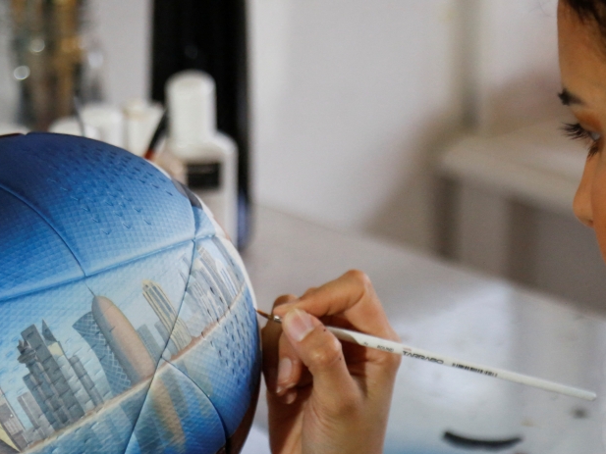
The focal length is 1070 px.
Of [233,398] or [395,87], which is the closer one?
[233,398]

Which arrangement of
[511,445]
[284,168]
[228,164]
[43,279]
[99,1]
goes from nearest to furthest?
[43,279] < [511,445] < [228,164] < [99,1] < [284,168]

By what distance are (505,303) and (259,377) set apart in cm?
54

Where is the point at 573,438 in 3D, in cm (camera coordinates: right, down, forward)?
(23, 18, 93)

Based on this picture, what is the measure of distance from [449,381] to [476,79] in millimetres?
948

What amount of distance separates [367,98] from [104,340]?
4.09ft

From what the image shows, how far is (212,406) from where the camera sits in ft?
2.06

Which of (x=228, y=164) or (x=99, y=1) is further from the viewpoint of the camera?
(x=99, y=1)

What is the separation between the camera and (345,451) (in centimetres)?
75

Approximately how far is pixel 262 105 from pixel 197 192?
537 millimetres

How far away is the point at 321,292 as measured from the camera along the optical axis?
78 centimetres

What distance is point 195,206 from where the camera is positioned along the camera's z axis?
0.68 metres

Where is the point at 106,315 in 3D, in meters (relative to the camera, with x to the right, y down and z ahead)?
(-0.11, 0.05, 0.59)

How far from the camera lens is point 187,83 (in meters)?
1.12

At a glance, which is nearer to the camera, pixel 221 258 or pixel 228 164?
pixel 221 258

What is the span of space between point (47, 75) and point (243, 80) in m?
0.22

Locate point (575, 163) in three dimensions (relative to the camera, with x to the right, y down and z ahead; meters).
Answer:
(0.45, -0.10, 1.78)

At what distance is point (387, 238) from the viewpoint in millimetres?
1947

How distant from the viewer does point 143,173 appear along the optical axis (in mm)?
654

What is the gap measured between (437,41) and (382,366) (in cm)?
114

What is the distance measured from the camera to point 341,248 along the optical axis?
130cm

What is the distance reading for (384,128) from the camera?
1.83 m

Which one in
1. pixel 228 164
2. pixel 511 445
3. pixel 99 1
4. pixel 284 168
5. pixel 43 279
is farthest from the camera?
pixel 284 168
